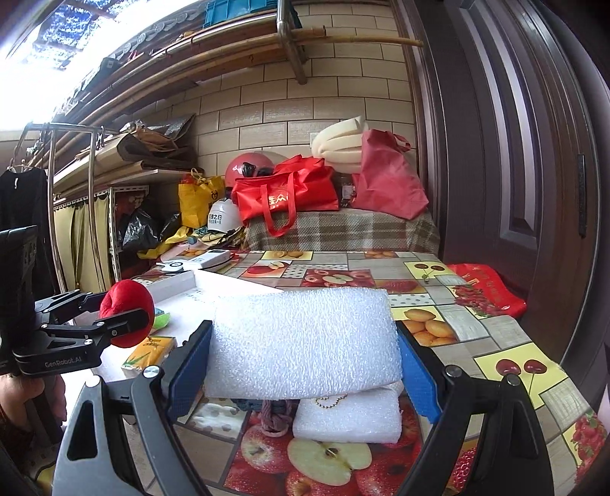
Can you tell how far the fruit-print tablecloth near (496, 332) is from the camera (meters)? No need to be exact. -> It's roughly 0.26 m from the lens.
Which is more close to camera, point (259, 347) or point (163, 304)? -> Point (259, 347), I think.
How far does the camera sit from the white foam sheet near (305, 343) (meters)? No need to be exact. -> It's 0.10 m away.
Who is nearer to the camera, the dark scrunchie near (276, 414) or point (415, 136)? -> The closer one is the dark scrunchie near (276, 414).
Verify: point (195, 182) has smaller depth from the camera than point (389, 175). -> No
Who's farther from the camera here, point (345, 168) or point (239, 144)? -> The farther one is point (239, 144).
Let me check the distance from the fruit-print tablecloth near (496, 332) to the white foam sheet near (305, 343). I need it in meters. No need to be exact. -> approx 0.34 m
